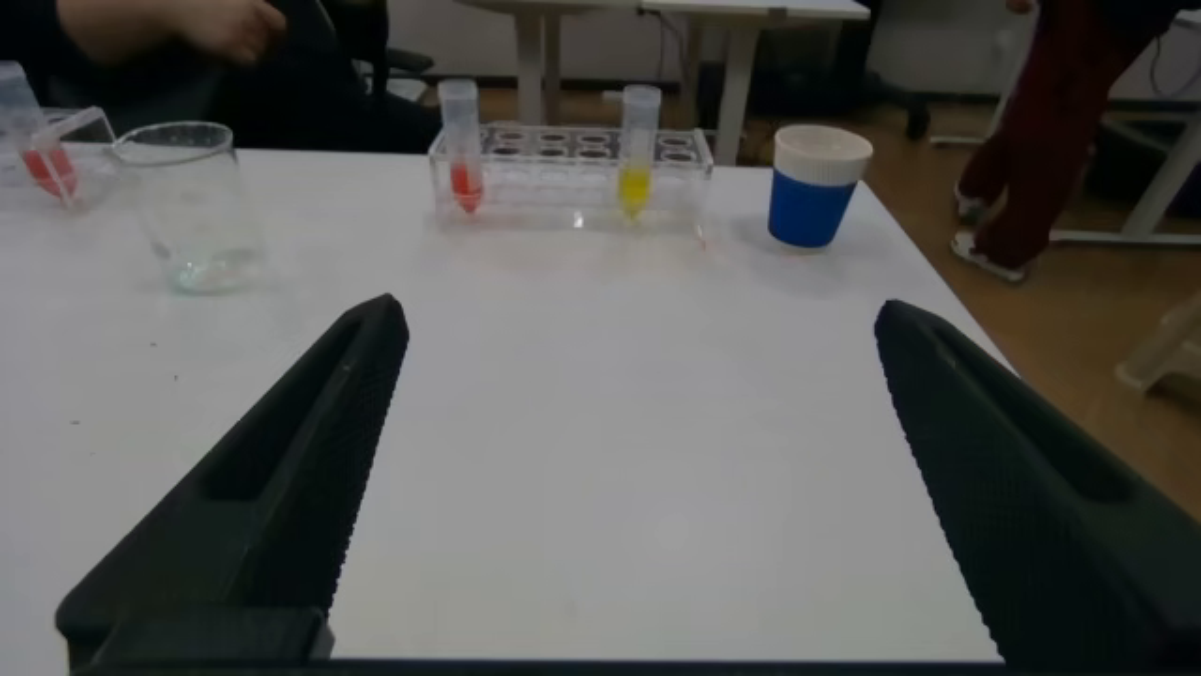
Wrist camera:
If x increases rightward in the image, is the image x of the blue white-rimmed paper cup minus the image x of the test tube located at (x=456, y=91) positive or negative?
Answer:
positive
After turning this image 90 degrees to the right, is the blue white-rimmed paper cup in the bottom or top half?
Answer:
bottom
